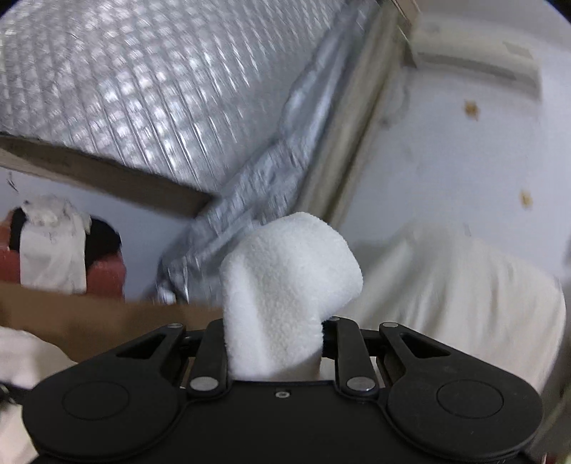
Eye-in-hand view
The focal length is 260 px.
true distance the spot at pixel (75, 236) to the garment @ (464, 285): 106.2 cm.
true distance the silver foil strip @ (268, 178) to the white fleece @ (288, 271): 106.4 cm.
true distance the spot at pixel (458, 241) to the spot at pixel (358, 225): 63.5 cm.
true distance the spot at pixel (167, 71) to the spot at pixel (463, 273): 105.5 cm.
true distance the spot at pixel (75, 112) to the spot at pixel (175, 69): 32.1 cm.
